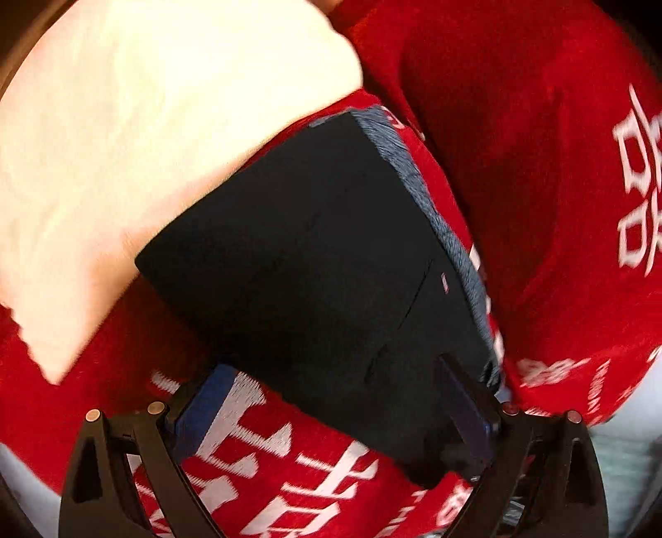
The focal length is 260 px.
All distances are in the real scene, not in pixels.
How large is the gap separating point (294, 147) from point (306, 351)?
0.357ft

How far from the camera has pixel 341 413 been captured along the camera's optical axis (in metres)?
0.15

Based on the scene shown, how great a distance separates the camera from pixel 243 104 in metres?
0.12

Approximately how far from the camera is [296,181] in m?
0.12

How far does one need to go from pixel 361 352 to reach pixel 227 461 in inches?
4.13

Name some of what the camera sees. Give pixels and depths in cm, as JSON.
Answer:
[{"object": "red blanket", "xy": [538, 174], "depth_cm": 18.2}]

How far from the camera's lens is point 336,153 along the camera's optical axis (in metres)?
0.14

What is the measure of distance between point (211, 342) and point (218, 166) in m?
0.09

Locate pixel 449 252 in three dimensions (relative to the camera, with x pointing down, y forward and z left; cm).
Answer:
(-2.6, 19.9, -9.6)

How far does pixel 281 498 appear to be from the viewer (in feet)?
0.43

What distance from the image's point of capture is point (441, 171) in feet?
0.83

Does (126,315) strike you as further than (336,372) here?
No

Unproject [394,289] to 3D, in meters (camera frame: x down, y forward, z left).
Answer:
(0.004, 0.165, -0.040)

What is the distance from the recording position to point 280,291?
121 mm

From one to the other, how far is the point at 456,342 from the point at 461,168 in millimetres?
190

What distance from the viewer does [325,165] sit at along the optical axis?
5.25 inches

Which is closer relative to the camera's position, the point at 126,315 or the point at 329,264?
the point at 126,315

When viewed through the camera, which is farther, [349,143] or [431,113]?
[431,113]
